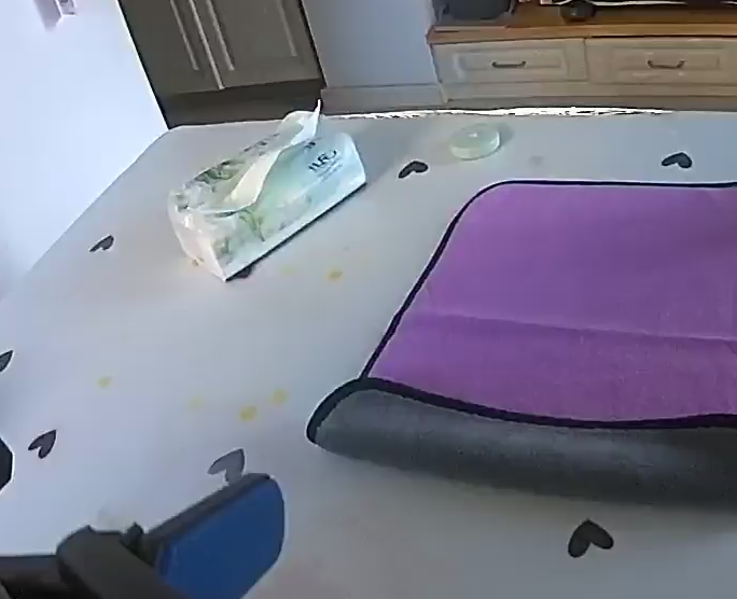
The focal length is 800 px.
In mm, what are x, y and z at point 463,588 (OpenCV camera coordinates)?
(47, 159, 419)

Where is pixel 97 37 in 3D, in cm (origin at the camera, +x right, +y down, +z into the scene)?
(-53.2, -48.1, 140.6)

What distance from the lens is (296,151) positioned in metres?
0.743

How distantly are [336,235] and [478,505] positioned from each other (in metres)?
0.335

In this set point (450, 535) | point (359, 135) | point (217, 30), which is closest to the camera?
point (450, 535)

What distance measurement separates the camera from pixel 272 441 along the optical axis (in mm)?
552

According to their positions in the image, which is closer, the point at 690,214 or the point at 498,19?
the point at 690,214

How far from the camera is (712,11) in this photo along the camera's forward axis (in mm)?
2022

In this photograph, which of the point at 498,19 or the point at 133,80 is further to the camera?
the point at 498,19

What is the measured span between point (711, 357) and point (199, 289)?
45.0cm

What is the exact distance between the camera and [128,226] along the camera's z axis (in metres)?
0.865

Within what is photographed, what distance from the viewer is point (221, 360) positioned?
0.638 meters

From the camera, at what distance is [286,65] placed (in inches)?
109.28

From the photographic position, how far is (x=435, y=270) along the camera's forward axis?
641 mm

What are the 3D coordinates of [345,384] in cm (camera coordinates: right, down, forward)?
(-1.7, 6.0, 57.6)

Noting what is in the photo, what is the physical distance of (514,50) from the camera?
231.2 cm

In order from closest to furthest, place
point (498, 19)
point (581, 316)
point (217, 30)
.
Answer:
point (581, 316)
point (498, 19)
point (217, 30)

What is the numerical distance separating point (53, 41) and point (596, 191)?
3.537 ft

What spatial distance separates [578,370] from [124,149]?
1.219 metres

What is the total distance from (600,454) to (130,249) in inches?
22.20

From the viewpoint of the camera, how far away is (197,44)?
2881 millimetres

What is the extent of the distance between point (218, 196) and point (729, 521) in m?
0.522
